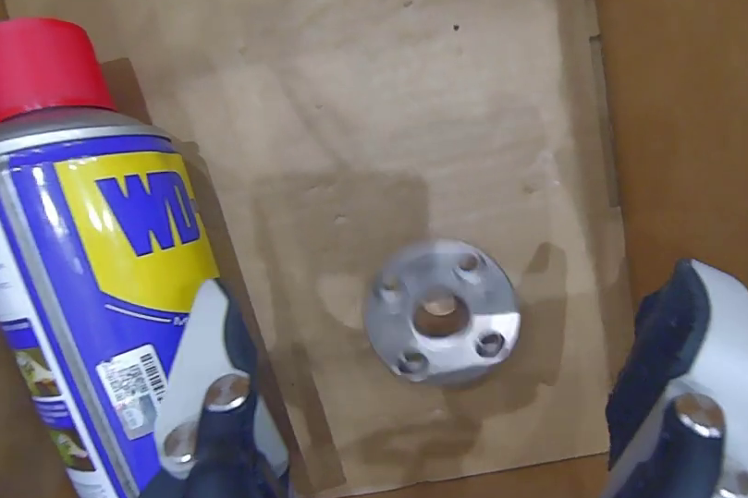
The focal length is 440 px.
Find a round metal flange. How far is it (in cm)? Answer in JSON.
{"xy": [442, 308], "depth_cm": 18.3}
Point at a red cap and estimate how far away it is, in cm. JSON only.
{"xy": [35, 64], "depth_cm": 12.1}
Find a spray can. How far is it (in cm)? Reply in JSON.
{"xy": [72, 200], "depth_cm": 11.5}
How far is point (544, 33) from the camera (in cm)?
16.2
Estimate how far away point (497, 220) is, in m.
0.177
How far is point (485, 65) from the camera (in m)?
0.164
